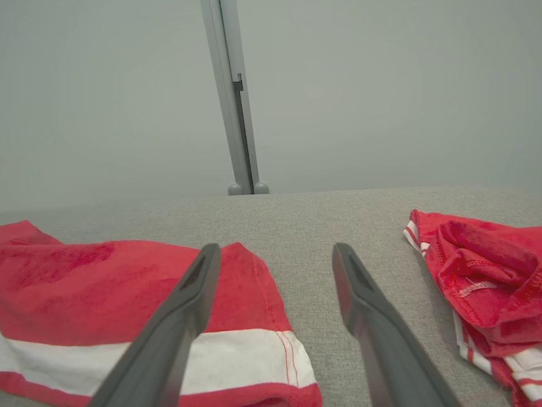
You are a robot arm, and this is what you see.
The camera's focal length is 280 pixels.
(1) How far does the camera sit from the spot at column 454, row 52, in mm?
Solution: 586 mm.
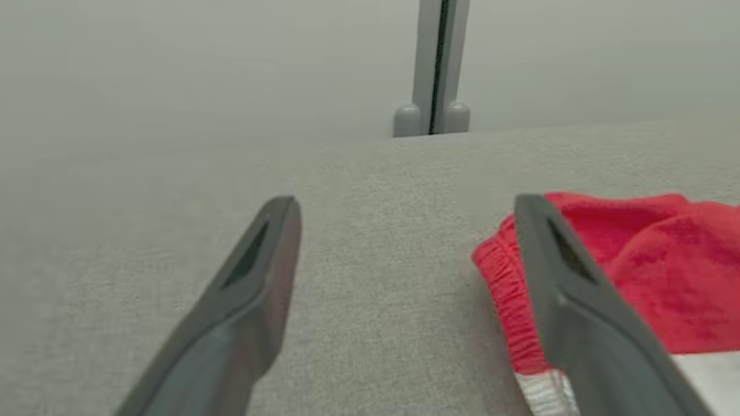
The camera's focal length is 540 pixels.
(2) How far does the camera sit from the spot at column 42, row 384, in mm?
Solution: 244 mm.
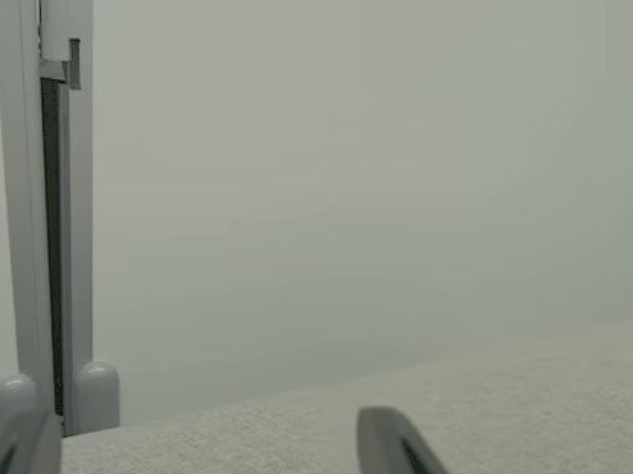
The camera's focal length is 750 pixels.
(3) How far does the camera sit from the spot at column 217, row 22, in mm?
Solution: 624 mm.
